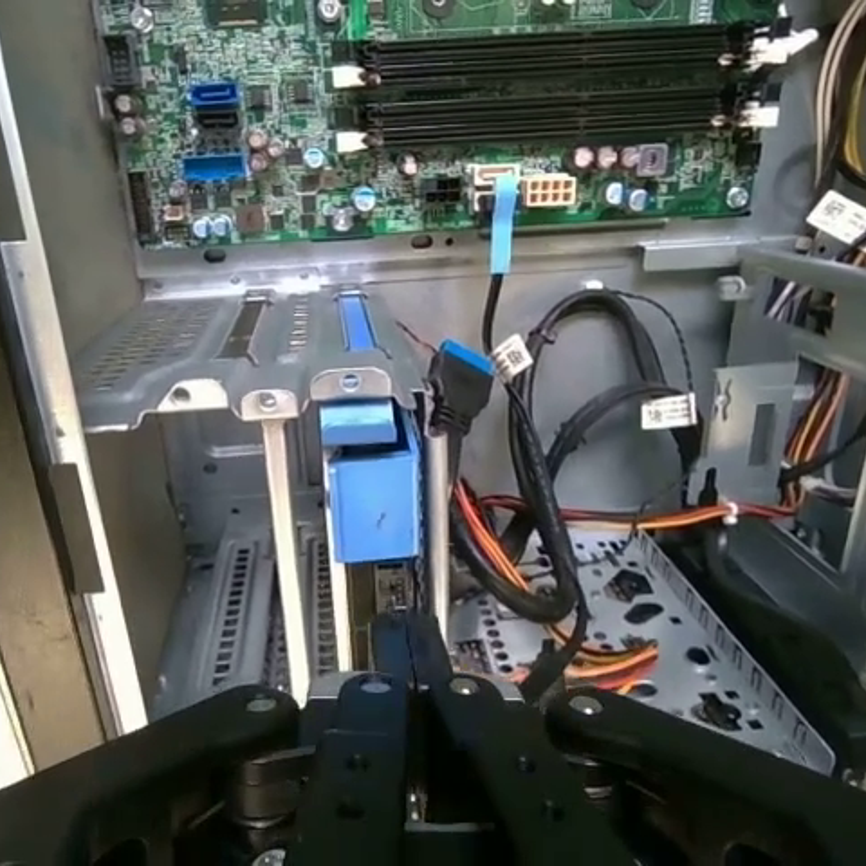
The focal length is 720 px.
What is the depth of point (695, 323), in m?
0.318
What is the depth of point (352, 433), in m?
0.159
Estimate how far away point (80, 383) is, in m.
0.186
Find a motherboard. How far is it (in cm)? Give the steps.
Location: (273, 118)
Edge pixels: (112, 124), (771, 124)
Size in the image = 771 - 112 = 659 px
Physical size ~ 24.2 cm
Depth = focal length * physical size / size in the image = 720 * 24.2 / 659 = 26.4 cm
